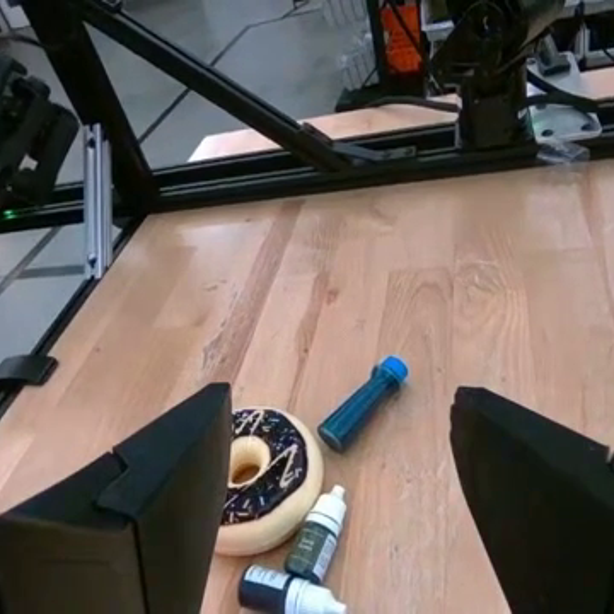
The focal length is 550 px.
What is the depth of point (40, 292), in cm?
222.2
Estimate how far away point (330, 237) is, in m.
0.473
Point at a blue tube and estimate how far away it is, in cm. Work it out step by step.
Position in the image: (364, 401)
Edge pixels: (326, 444), (403, 362)
Span in the image = sqrt((403 - 326)^2 + (444 - 362)^2) = 112 px
Physical span: about 6.7 cm
Depth = focal length * physical span / span in the image = 550 * 6.7 / 112 = 32.9 cm
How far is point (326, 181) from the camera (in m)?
0.526
